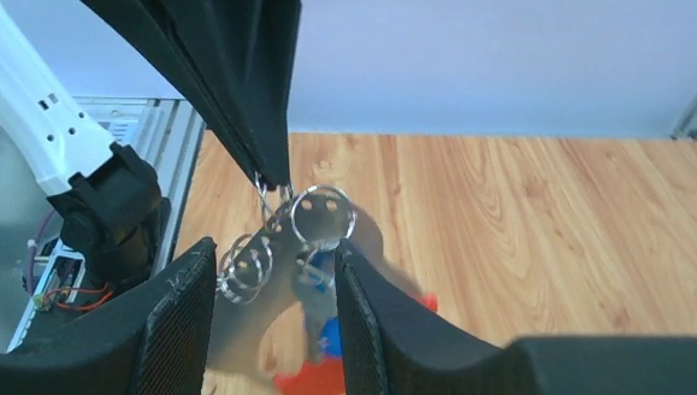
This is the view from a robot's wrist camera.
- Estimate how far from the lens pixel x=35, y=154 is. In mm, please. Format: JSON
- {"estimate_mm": 399}
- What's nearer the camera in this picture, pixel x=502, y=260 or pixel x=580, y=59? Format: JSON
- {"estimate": "pixel x=502, y=260"}
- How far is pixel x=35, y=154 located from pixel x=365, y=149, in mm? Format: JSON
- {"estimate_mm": 415}
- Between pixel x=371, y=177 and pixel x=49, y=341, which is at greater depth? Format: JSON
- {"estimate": "pixel x=371, y=177"}
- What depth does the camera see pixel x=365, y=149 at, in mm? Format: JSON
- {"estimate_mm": 706}
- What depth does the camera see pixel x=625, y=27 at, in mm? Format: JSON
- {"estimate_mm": 708}
